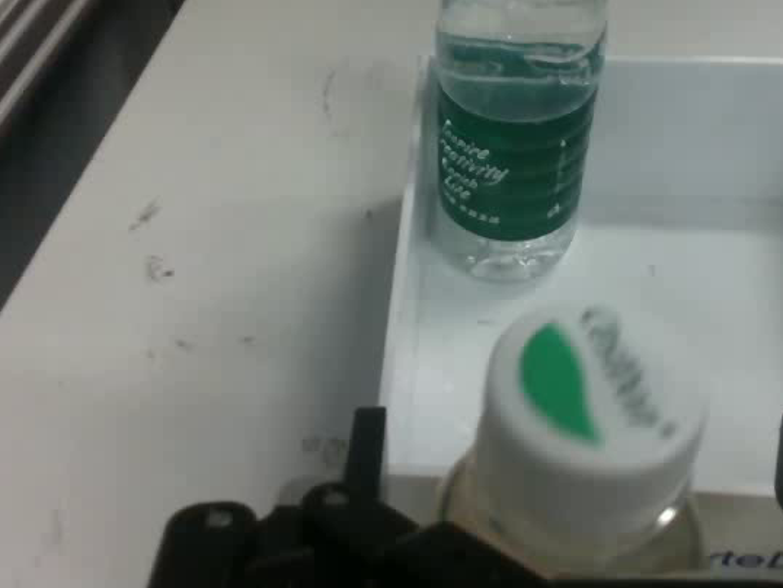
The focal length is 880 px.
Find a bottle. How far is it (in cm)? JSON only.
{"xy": [523, 3], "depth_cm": 28.9}
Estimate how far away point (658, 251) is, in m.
0.398
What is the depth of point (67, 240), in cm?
41.0
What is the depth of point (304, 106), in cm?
47.2
